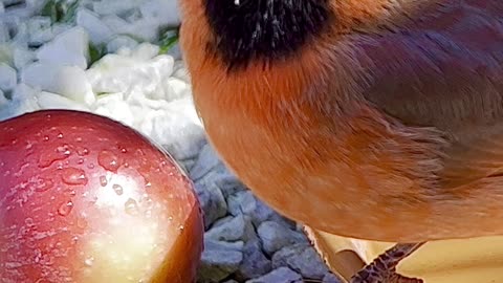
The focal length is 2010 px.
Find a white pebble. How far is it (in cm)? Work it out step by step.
Position in the image: (67, 48)
Endpoints: (37, 57), (88, 43)
Apparent span = √((88 − 37)² + (57 − 43)²) = 53 px
Actual span ≈ 2.3 cm
Depth = focal length × actual span / apparent span = 2010 × 2.3 / 53 = 87.2 cm
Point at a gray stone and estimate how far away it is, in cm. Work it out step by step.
Position in the image: (255, 209)
Endpoints: (227, 197), (294, 225)
Apparent span = √((294 − 227)² + (225 − 197)²) = 73 px
Actual span ≈ 2.9 cm
Depth = focal length × actual span / apparent span = 2010 × 2.9 / 73 = 79.8 cm
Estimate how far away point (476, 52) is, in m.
0.653
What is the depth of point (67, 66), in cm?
86.1
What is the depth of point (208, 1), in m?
0.651
